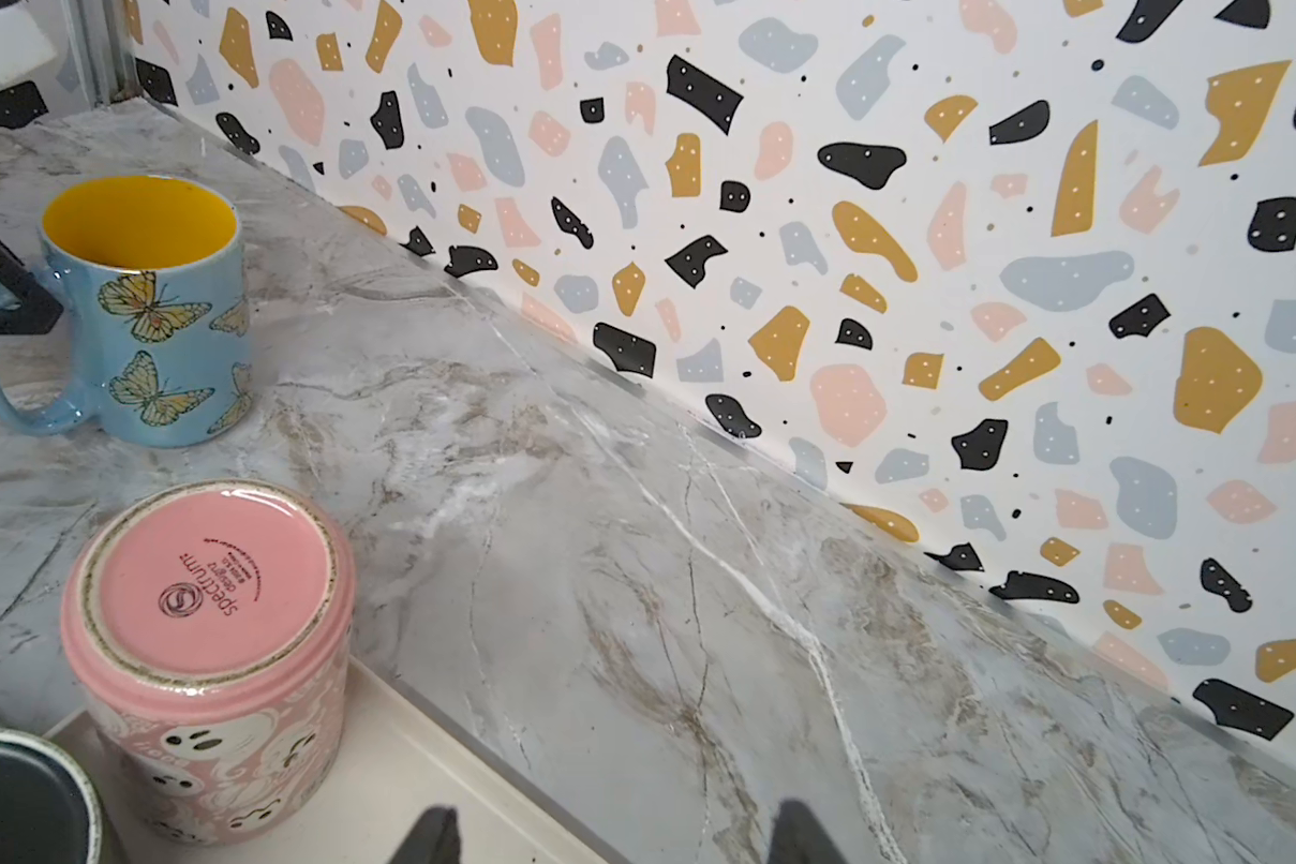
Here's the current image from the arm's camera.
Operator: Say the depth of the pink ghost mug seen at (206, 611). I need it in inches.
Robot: 9.2 in
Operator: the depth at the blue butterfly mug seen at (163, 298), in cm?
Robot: 34.8 cm
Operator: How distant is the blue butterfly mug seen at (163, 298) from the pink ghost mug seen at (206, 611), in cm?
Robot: 18.3 cm
